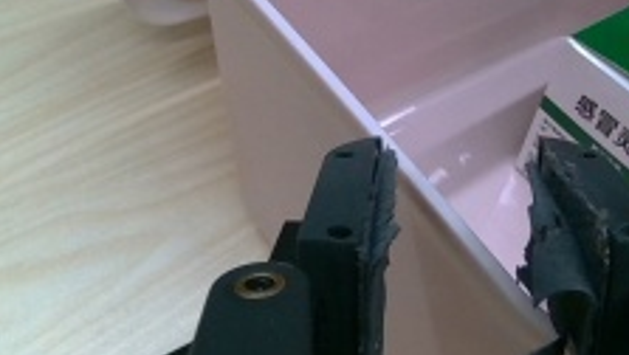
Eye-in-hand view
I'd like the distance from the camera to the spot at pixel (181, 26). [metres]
0.314

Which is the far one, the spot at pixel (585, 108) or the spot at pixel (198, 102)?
spot at pixel (198, 102)

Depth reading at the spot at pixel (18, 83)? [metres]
0.289

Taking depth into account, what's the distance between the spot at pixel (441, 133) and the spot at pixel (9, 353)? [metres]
0.181

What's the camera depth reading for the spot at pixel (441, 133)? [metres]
0.270

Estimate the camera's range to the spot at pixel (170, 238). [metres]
0.242

